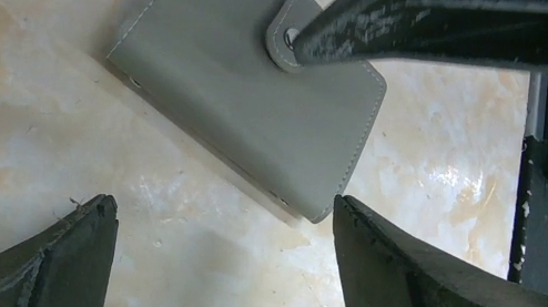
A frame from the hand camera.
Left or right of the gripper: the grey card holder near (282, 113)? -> I'd say right.
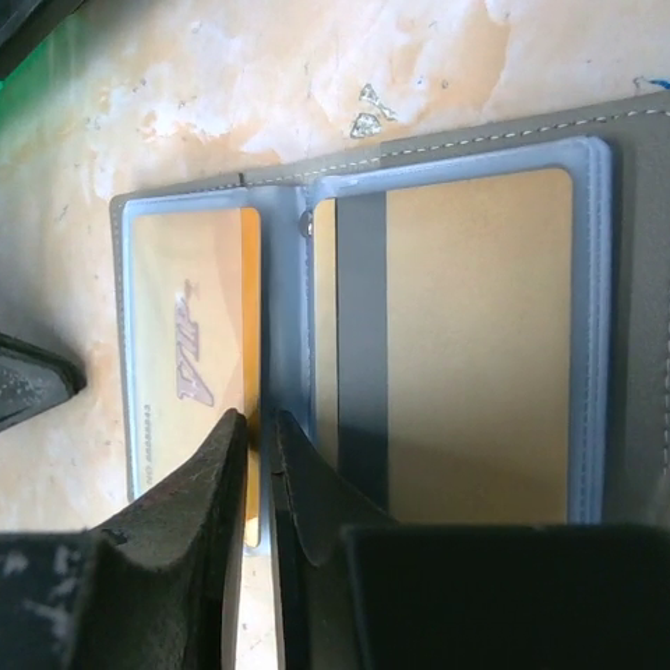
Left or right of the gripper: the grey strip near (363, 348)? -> I'd say right.
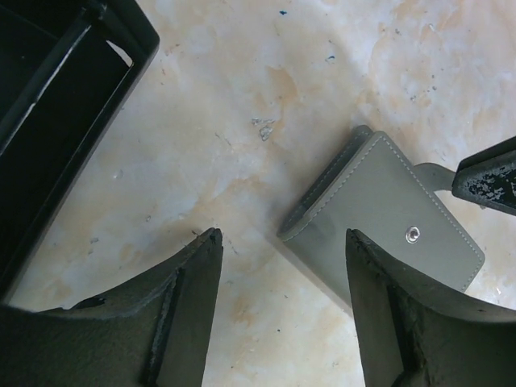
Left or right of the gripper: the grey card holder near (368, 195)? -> I'd say right.
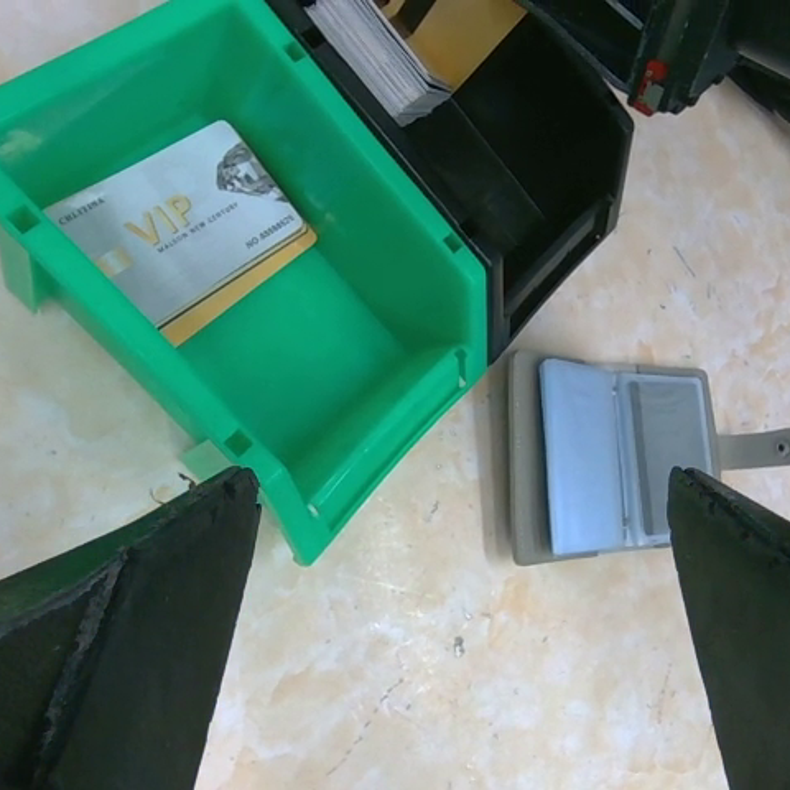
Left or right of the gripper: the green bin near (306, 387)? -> I'd say left.
